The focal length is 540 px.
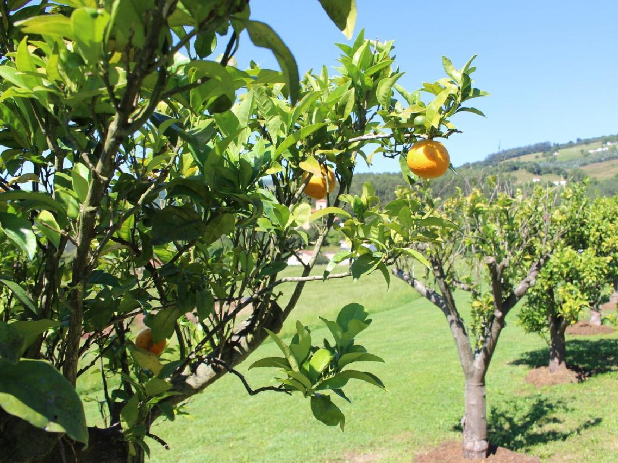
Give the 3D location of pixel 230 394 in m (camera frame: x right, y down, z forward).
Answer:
(-1.53, 3.17, 10.44)

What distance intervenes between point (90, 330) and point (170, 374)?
32 centimetres

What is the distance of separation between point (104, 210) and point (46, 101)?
27 cm

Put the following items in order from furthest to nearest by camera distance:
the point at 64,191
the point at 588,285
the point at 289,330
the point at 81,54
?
the point at 289,330 > the point at 588,285 > the point at 64,191 > the point at 81,54

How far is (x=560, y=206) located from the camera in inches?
311

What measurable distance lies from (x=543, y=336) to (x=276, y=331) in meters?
8.04

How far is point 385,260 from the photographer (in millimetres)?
1227

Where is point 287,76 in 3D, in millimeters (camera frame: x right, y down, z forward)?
(-23, -161, 558)

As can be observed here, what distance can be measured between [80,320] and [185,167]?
0.35 m

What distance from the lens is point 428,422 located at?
284 inches

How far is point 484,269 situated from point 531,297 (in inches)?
86.9

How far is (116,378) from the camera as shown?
32.3 feet

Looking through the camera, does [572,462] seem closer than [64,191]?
No

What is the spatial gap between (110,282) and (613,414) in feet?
24.0

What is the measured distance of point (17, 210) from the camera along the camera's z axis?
0.99 meters

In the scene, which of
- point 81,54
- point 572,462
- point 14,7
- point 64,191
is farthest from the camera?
point 572,462

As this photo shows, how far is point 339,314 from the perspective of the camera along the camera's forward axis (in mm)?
1120

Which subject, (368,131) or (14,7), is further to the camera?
(368,131)

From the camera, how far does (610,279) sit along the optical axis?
919 centimetres

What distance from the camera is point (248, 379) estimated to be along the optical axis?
11.1 metres

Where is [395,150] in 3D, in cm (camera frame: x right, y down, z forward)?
(25, -24, 156)

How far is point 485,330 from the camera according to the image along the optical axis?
20.3 feet

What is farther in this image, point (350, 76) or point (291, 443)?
point (291, 443)
